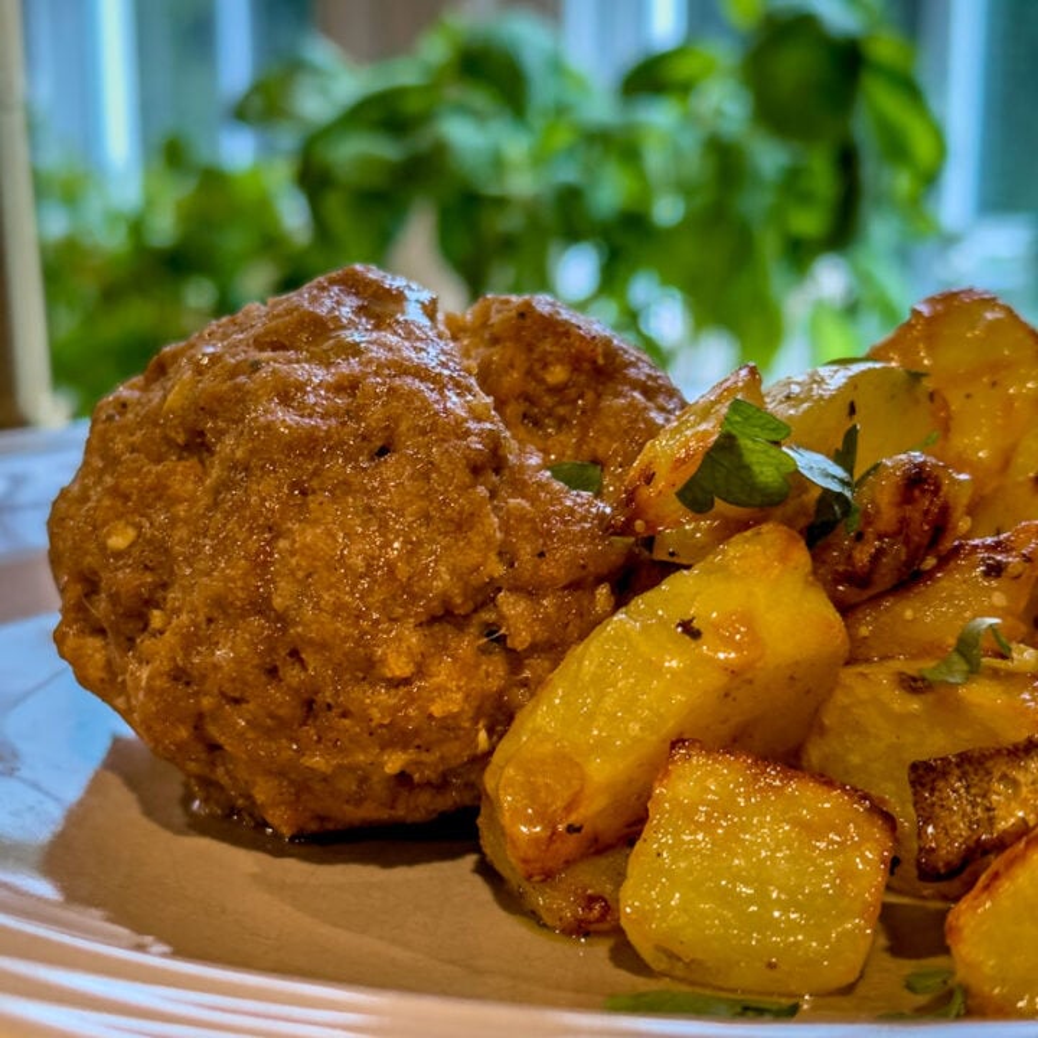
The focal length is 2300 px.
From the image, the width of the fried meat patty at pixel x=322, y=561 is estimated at 2.1 inches.
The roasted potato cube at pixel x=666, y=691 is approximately 0.8 inches in width.
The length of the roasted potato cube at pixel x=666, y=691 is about 1.5 inches.
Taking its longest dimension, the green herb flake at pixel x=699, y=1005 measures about 0.7 inches.
